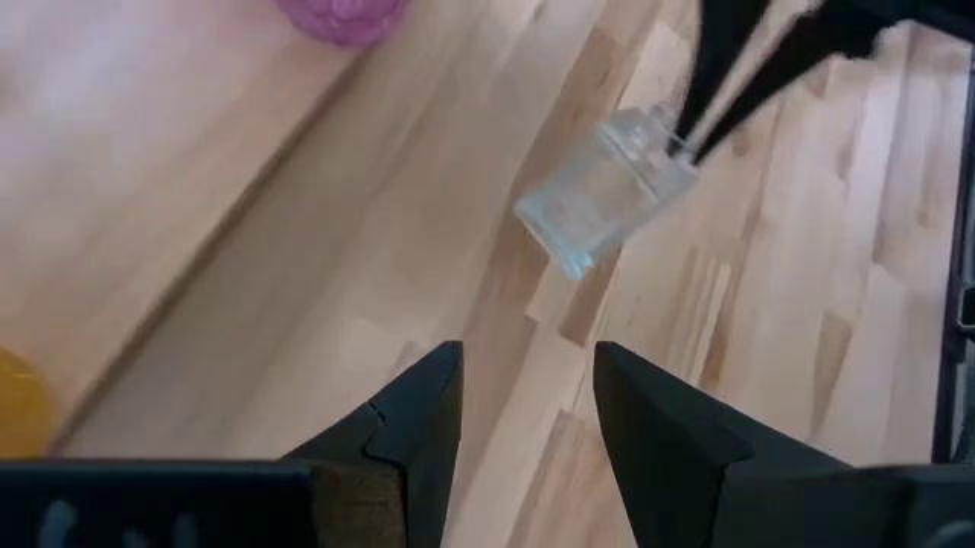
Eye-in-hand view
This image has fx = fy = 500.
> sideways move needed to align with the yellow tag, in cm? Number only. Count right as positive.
-17.3
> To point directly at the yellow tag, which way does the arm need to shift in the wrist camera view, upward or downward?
down
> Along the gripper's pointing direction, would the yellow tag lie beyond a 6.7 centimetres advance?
Nope.
